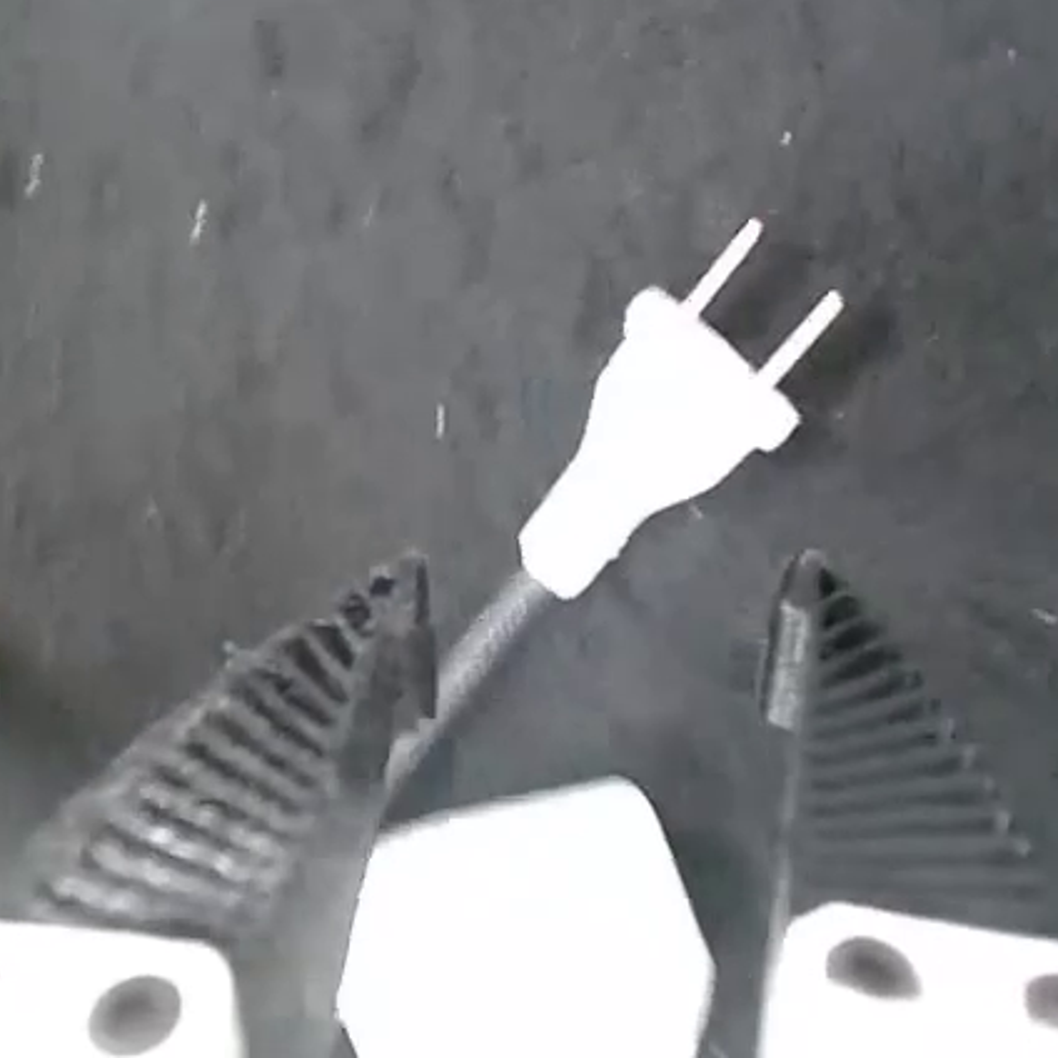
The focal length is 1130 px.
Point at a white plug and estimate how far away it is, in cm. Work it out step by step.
Pixel: (682, 407)
Edge pixels: (619, 348), (717, 480)
Apparent size = sqrt((717 - 619)^2 + (480 - 348)^2) = 164 px
Physical size: about 2.2 cm
Distance = focal length * physical size / apparent size = 1130 * 2.2 / 164 = 15.2 cm
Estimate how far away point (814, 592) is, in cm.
11.3
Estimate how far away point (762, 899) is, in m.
0.157
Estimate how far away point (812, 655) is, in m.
0.106
